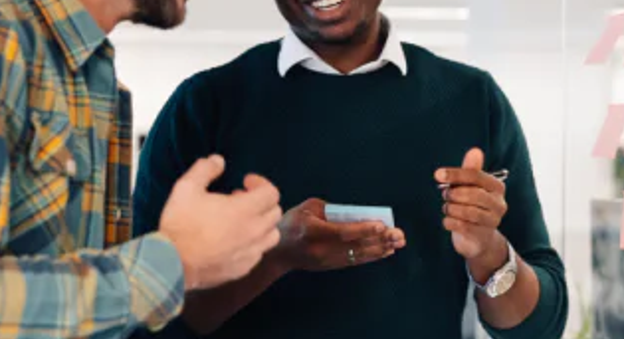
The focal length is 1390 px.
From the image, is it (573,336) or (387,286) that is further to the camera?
(573,336)

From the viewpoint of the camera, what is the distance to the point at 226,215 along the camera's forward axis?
3.92ft

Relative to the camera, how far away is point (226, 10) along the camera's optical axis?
6002 mm

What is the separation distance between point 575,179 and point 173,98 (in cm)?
160

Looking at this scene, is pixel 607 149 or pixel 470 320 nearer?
pixel 607 149

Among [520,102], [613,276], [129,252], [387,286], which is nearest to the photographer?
[129,252]

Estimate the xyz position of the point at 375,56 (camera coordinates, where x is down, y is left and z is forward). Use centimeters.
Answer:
(-15, -8, 185)

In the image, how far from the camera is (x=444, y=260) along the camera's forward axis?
69.7 inches

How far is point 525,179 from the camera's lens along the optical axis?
6.00 ft

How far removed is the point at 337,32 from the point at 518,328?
0.44 m

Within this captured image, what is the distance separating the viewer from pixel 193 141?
1.77m

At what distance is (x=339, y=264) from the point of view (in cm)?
159

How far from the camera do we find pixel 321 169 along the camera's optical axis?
1.76 m

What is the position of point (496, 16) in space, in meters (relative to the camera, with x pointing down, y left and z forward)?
(-0.44, -0.53, 3.96)

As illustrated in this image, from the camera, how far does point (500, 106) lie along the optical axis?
1857 millimetres

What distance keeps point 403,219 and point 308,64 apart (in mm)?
240

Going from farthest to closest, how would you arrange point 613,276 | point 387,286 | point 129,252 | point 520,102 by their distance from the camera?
point 520,102
point 613,276
point 387,286
point 129,252

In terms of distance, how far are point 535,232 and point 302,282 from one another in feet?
1.06

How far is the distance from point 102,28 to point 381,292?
582mm

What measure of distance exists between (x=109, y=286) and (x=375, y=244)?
0.49 m

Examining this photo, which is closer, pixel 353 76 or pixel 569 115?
pixel 353 76

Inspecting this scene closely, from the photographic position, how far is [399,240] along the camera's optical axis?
5.20 ft

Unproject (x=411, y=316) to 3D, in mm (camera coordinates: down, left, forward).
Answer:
(182, -123, 1724)
